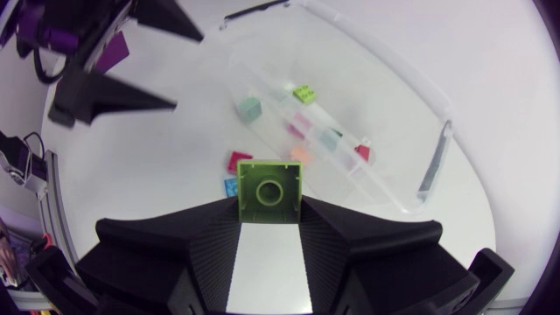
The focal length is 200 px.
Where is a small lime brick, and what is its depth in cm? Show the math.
Pixel: (304, 92)
Edge pixels: (296, 86), (312, 102)
Span in pixels = √((312 - 296)² + (102 - 86)²) = 23 px
Actual span ≈ 4.1 cm
Distance = focal length · actual span / span in pixels = 200 · 4.1 / 23 = 35.7 cm
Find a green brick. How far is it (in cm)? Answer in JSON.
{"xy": [270, 190], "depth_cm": 10.2}
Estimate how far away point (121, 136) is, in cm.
31.7
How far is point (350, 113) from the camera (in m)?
0.32
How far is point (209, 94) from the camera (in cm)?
36.6
